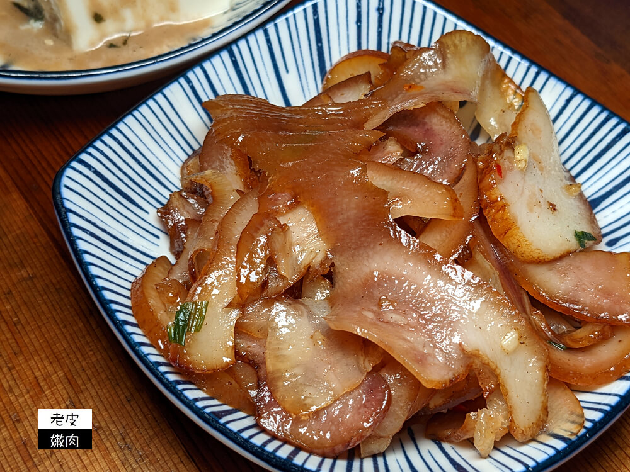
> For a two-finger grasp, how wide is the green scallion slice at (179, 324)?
5 mm
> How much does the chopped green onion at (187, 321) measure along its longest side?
14 mm
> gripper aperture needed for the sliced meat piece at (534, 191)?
28 mm
